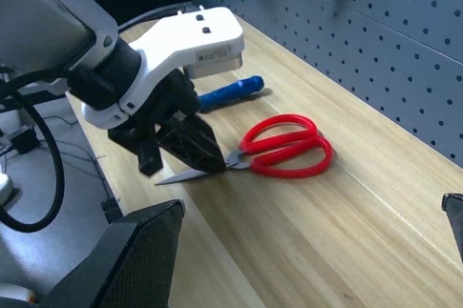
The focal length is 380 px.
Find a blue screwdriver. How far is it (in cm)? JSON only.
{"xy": [216, 99], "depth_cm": 42.2}
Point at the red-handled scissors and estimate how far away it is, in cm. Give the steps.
Location: (288, 145)
Edges: (240, 146), (330, 146)
Size in pixels = 330 - 240 = 90 px
True size ≈ 8.9 cm
Depth = focal length * true size / size in pixels = 380 * 8.9 / 90 = 37.6 cm
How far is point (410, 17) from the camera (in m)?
0.344
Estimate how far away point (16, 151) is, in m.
1.395
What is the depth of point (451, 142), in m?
0.362
